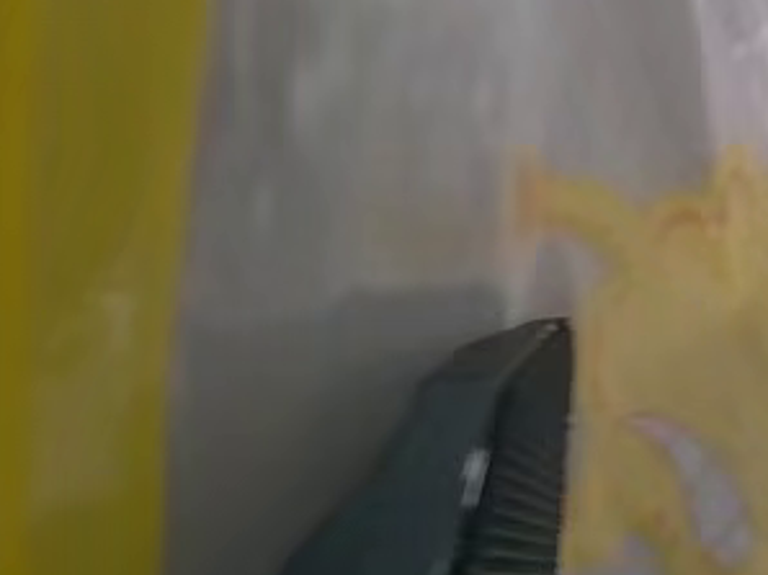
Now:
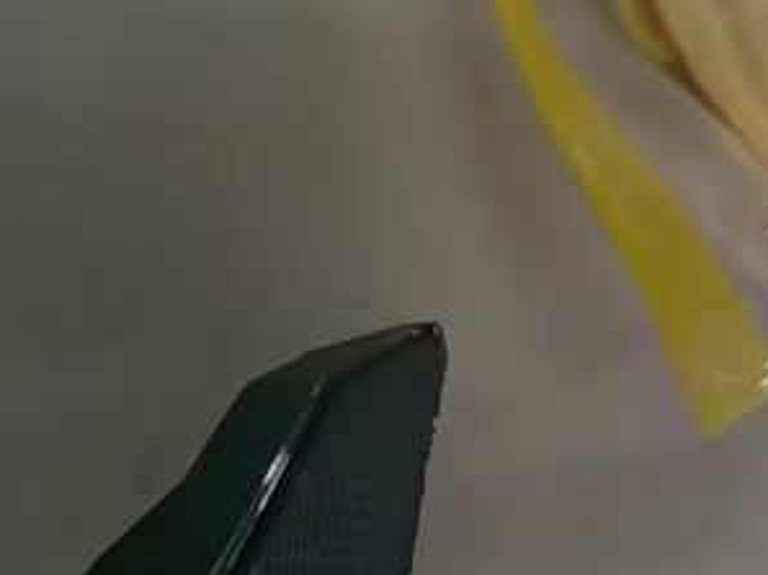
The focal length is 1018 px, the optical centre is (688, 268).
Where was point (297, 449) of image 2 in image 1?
on the gripper
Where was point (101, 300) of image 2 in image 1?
out of view
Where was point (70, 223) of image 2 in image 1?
out of view
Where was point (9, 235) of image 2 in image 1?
out of view
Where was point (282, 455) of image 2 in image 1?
on the gripper
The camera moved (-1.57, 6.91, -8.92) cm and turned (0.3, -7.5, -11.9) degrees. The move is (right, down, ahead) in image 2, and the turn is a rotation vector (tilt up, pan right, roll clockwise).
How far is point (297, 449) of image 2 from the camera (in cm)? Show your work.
In image 1: it moves with the camera, so can't triangulate
Depth: about 7.0 cm
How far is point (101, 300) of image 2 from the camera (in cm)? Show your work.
In image 1: out of view, so can't triangulate
Depth: about 8.8 cm
